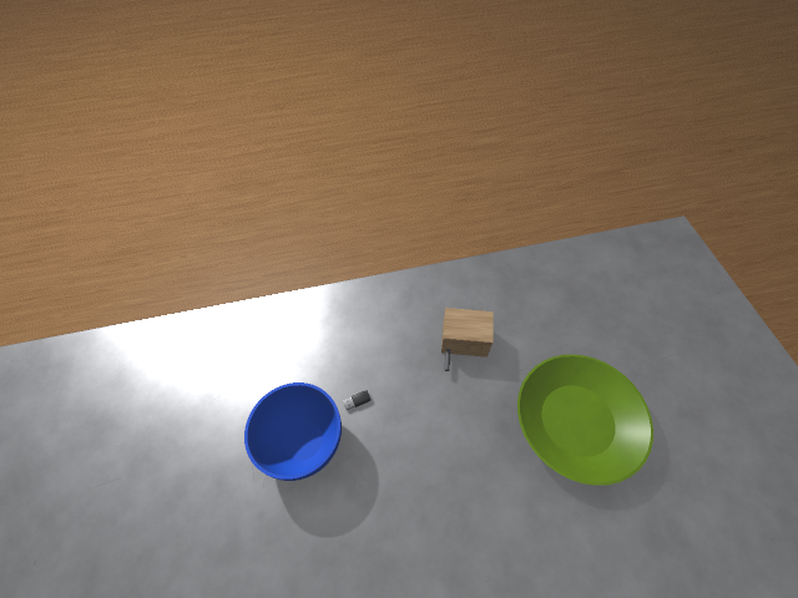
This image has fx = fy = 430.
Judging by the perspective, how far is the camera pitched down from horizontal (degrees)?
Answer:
58
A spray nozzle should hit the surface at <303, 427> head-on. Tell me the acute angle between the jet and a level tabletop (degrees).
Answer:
90
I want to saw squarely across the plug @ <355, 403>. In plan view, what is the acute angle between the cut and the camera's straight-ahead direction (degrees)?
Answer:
24
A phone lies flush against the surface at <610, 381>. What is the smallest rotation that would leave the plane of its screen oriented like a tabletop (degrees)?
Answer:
37
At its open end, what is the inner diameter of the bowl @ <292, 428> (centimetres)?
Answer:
10.0
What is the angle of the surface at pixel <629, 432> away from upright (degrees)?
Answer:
56
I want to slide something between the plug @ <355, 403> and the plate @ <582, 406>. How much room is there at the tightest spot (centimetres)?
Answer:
18.0
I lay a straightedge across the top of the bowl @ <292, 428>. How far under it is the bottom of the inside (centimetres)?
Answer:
5.2
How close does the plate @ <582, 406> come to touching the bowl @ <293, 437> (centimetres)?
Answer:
20.8
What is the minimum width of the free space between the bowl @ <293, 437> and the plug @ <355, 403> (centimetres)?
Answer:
2.2
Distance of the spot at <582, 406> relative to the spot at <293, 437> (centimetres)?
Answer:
35.9
